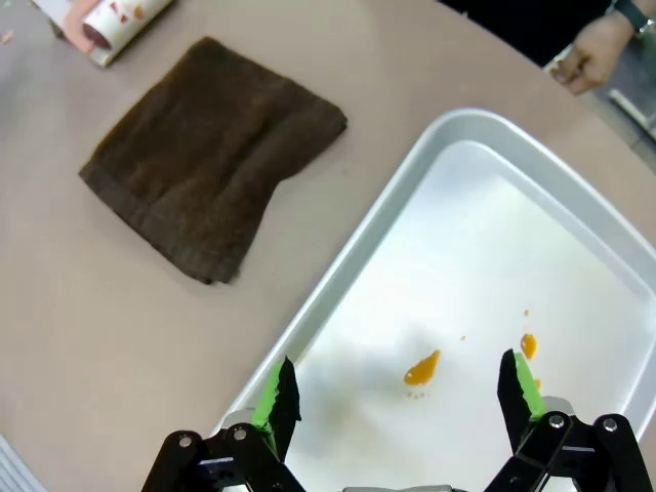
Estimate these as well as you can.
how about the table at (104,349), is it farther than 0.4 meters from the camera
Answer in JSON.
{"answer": false}

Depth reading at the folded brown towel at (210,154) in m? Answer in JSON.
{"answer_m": 0.254}

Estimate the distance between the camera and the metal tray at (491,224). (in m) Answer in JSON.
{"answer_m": 0.252}

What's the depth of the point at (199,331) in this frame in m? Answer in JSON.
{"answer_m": 0.244}

